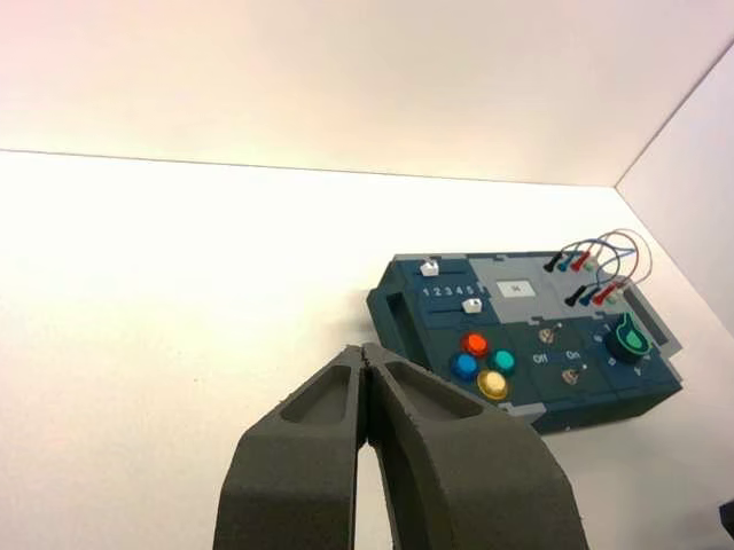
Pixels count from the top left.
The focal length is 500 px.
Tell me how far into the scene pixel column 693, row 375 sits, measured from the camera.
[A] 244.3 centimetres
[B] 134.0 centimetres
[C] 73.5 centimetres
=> [C]
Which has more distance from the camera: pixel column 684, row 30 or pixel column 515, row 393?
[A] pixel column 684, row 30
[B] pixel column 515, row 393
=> [A]
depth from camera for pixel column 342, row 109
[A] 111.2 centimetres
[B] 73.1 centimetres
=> [B]
